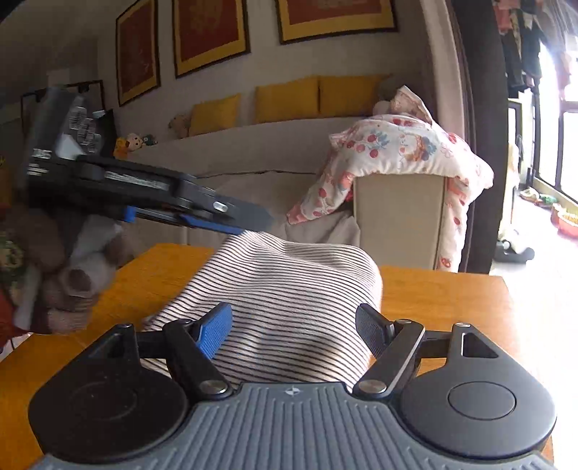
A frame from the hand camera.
Q1. What is the depth value of the wooden table at (451, 303), in meters? Tell me briefly.
A1. Around 0.257 m.

Q2. what depth is pixel (317, 80) at
[meters] Tell me briefly.
A2. Depth: 1.295 m.

Q3. So how far is pixel (368, 41) from the wooden table at (451, 303), in meters? Tell me briefly.
A3. Roughly 1.460 m in a straight line.

Q4. Depth to pixel (242, 292), please. [meters] Tell me briefly.
A4. Roughly 0.200 m from the viewpoint.

Q5. Tell me the depth offset from pixel (504, 376) to pixel (415, 53). [meters] Answer in a sentence.
A5. It's 0.984 m farther away.

Q6. Need the farther of pixel (382, 371) and pixel (245, 325) from the camera. Tell me briefly.
A6. Pixel (245, 325).

Q7. Camera-to-pixel (368, 41) range, in meters? Tell me briefly.
A7. 1.109 m from the camera.

